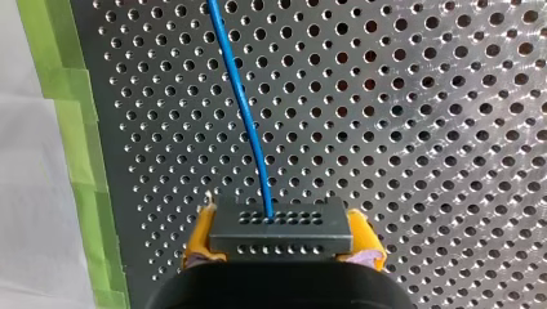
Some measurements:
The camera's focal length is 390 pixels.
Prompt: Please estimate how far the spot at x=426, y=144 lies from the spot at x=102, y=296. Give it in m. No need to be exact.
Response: approximately 0.37 metres

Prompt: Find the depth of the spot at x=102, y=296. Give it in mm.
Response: approximately 430 millimetres

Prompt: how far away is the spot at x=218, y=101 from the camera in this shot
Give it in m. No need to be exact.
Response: approximately 0.32 metres

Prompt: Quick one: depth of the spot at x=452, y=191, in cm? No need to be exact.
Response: approximately 31 centimetres

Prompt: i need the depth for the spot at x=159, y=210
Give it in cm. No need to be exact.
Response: approximately 37 centimetres

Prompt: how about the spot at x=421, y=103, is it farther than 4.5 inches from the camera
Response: yep

